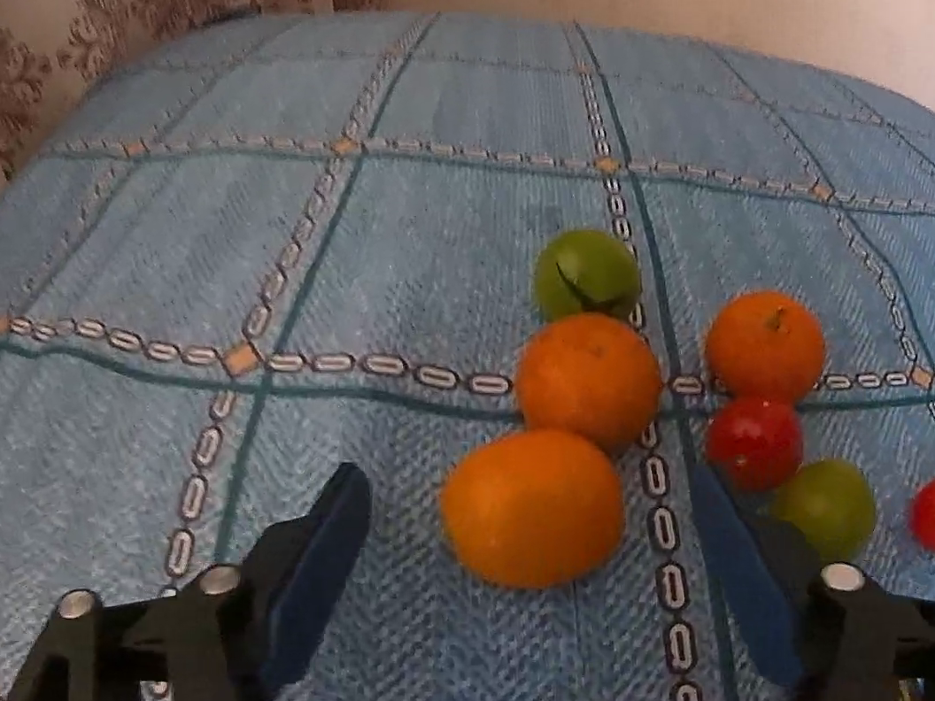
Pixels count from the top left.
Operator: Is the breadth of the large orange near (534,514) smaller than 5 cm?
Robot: Yes
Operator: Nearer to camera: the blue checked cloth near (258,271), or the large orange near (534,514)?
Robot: The large orange
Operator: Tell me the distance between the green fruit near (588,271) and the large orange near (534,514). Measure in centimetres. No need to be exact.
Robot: 8 cm
